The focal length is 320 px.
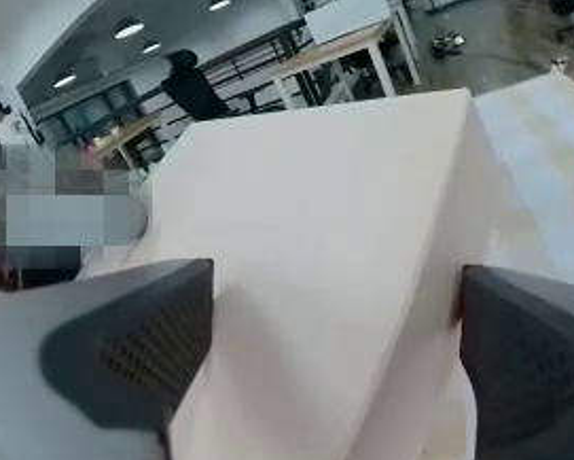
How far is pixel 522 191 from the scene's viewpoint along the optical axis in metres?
0.239

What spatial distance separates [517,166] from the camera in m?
0.261

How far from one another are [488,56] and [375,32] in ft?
5.413

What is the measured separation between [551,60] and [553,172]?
99.93 inches

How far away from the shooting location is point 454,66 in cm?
250.0

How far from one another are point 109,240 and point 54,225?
3.0 centimetres

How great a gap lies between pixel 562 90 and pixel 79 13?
4231 millimetres

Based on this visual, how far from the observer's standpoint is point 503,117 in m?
0.326

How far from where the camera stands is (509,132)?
302 mm

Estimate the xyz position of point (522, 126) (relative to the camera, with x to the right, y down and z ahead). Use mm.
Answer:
(271, -102, 297)

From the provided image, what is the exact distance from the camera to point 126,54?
5209mm

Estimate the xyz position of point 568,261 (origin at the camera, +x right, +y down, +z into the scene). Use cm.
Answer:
(18.4, 3.7, 17.7)

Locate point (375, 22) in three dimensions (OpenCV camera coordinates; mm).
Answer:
(573, -1334, 1728)

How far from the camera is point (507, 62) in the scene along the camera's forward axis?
202.6 cm

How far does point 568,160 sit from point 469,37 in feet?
13.163

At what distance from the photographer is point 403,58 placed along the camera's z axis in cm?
290.4

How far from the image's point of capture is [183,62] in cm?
207.5
